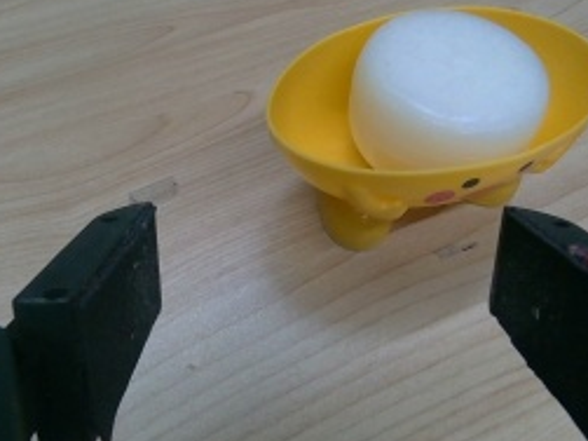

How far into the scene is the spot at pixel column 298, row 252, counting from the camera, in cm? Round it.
20 cm
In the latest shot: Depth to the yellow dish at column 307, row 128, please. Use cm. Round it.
19 cm
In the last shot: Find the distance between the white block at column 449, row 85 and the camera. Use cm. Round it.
16 cm
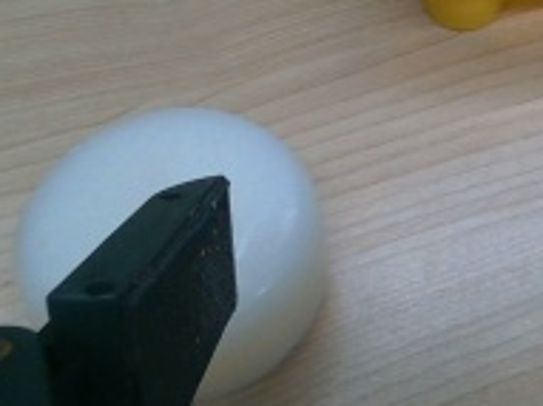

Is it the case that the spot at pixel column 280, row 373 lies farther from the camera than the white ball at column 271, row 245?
Yep
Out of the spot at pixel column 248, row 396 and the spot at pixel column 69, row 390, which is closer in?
The spot at pixel column 69, row 390
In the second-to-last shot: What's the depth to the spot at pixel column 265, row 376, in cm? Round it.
17 cm
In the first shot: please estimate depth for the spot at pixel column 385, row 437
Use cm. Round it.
17 cm
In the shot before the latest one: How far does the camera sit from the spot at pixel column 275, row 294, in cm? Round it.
19 cm
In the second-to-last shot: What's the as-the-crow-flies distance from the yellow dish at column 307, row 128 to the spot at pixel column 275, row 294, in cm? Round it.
6 cm
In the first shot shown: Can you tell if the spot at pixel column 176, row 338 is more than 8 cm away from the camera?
Yep
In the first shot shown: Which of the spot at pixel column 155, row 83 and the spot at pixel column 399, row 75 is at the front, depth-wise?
The spot at pixel column 399, row 75
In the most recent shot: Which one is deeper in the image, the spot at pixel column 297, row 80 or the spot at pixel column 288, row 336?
The spot at pixel column 297, row 80
